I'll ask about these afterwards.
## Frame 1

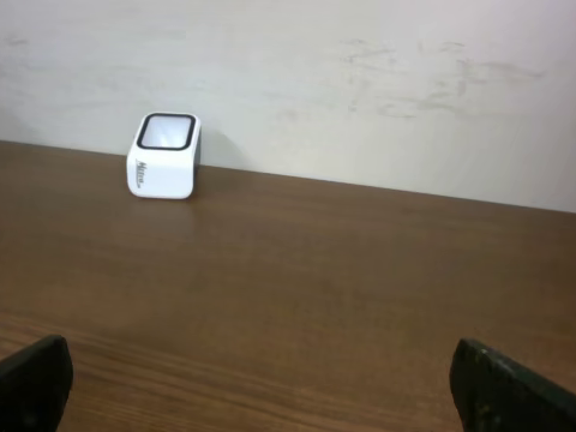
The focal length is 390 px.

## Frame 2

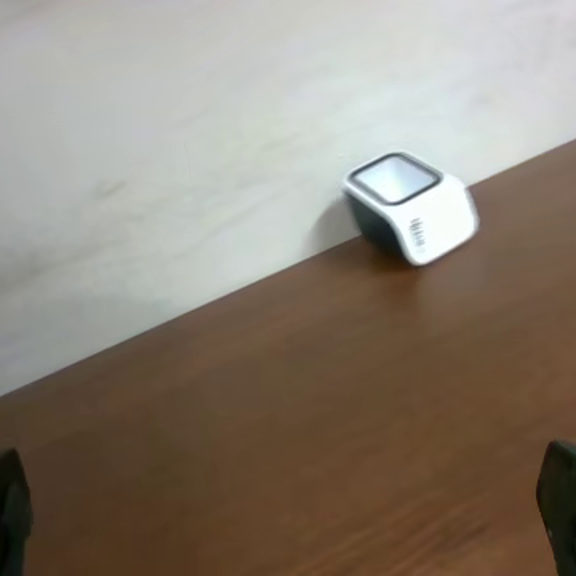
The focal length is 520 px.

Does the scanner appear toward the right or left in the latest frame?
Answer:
Right.
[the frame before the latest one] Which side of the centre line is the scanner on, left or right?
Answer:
Left.
